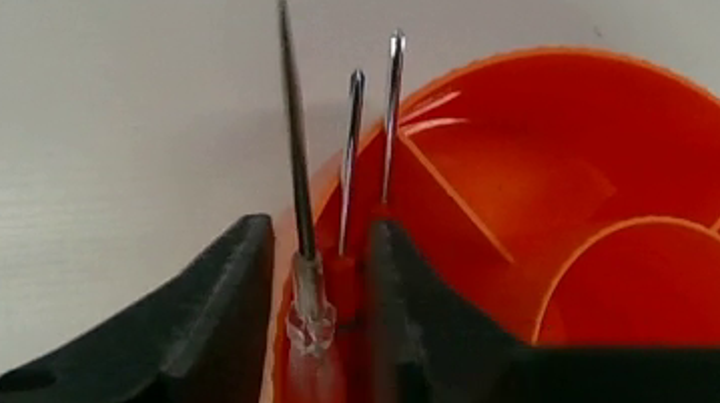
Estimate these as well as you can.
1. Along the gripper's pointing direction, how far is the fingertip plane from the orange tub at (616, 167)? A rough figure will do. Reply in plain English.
6 cm forward.
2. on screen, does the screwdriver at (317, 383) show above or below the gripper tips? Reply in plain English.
In the image, the screwdriver at (317, 383) is below the gripper tips.
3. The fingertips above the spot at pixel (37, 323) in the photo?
Yes.
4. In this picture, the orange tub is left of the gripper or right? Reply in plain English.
Right!
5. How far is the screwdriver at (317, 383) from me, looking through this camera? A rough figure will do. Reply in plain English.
Approximately 15 cm.
